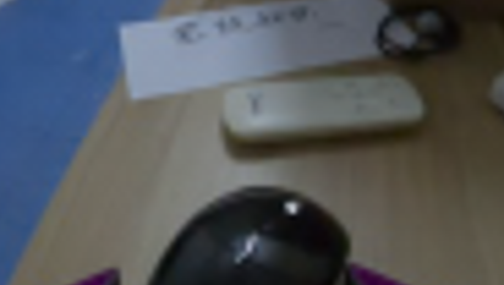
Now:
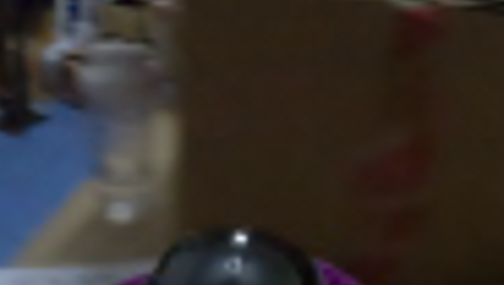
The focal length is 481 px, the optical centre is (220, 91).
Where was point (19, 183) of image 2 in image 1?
[60, 10]
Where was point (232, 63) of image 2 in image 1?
out of view
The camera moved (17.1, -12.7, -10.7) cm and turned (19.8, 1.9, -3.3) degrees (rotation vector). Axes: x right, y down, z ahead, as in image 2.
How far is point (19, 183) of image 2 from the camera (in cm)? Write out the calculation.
In image 1: (60, 10)
Lens distortion: too large to triangulate
Estimated depth ~ 196.1 cm
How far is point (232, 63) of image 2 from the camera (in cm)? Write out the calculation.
In image 1: out of view, so can't triangulate
Estimated depth ~ 39.6 cm
